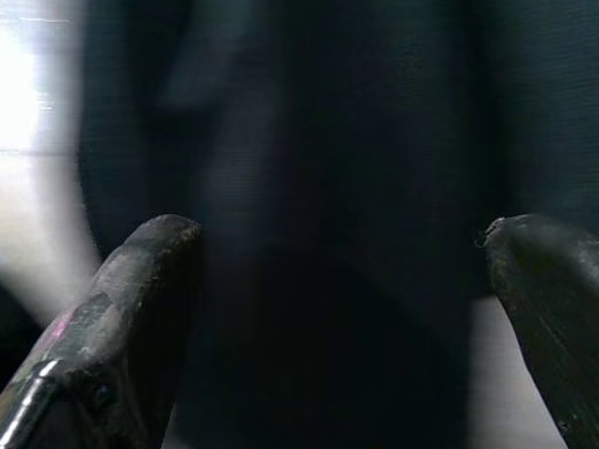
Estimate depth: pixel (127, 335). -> roughly 2.3 in
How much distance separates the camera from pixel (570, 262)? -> roughly 2.9 in
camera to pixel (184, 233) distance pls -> roughly 3.3 in
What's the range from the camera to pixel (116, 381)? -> roughly 2.2 in
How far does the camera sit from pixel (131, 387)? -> roughly 2.4 in
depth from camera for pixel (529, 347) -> roughly 3.4 in
